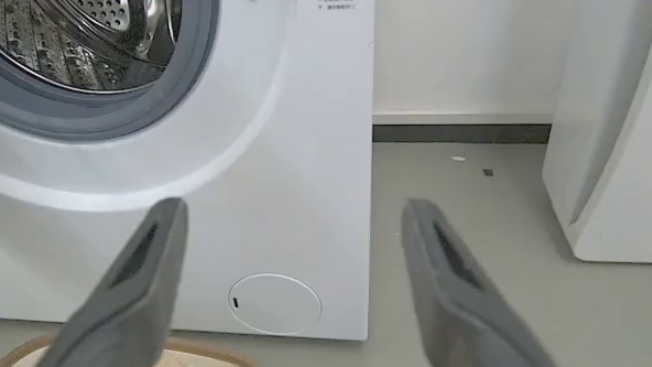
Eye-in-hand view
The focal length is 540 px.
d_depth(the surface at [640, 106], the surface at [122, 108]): 11.5 cm
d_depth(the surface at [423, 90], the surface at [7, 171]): 43.8 cm
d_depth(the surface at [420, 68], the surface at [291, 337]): 29.5 cm
